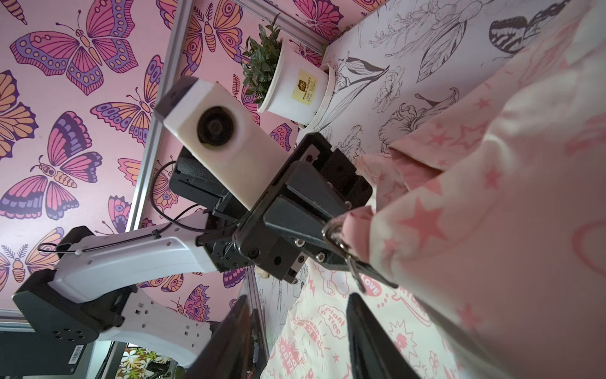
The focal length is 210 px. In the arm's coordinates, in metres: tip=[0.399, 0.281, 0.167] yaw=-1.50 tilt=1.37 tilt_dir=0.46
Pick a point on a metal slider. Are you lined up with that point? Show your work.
Metal slider: at (333, 226)
Going straight down, the gripper lands at: (491, 332)
Gap right in the picture ~ 0.033 m, ignoring height (the point only appears left of the landing spot because of the viewpoint)
Gap up in the picture ~ 0.022 m
Picture right, in the arm's axes = (cos(yaw), sin(yaw)) = (cos(-1.50), sin(-1.50)) = (0.071, -0.997)
Picture up, in the arm's axes = (-sin(yaw), cos(yaw)) = (0.997, 0.071)
Move = gap right * picture right + gap up * picture up = 0.033 * (0.071, -0.997) + 0.022 * (0.997, 0.071) = (0.024, -0.031) m
New position = tip + move = (0.399, 0.281) + (0.024, -0.031) = (0.423, 0.250) m
Distance to move = sqrt(0.024**2 + (-0.031)**2) = 0.039 m
Lined up (within 0.02 m)? 0.039 >= 0.02, so no
